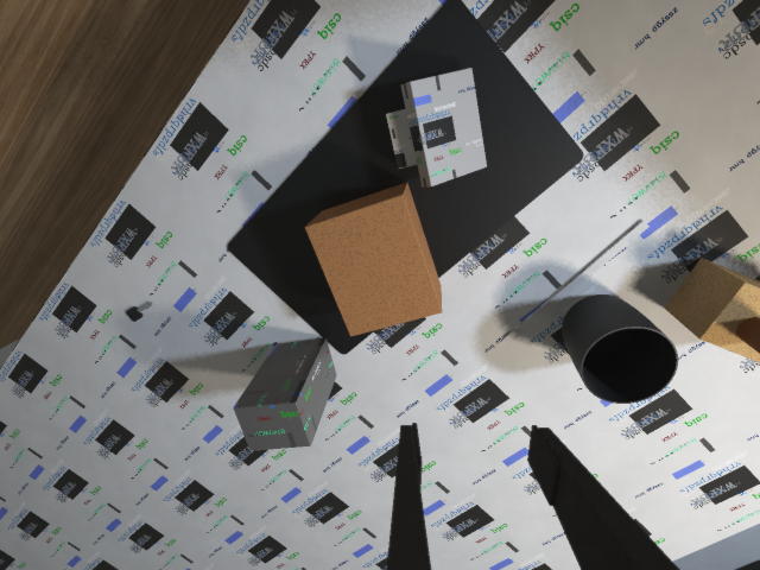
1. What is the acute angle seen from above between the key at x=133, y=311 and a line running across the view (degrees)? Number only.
32
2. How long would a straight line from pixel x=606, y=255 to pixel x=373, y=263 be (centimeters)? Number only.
26.9
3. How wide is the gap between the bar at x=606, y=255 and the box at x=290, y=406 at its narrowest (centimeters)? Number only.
23.1
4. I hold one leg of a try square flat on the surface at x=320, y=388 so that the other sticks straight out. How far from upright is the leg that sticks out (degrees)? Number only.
90
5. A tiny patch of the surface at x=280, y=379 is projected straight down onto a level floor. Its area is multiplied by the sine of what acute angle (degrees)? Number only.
0
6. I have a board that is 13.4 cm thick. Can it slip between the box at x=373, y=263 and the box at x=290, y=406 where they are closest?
no
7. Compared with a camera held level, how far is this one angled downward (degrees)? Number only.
67
